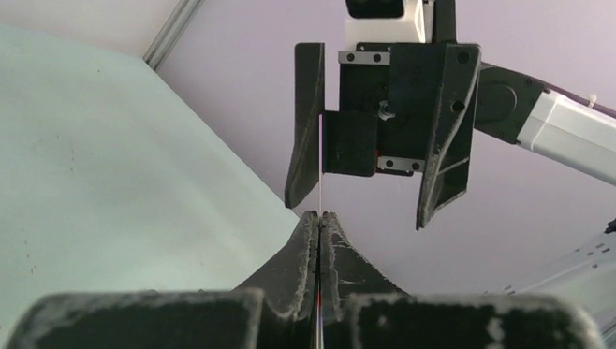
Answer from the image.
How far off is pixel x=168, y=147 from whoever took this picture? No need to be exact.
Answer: 651 mm.
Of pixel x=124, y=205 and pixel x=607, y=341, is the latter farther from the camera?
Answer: Yes.
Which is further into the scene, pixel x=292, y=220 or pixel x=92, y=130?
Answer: Pixel x=292, y=220.
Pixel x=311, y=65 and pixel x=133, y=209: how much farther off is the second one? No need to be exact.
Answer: 197 mm.
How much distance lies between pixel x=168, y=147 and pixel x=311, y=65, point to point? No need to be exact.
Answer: 430 mm.
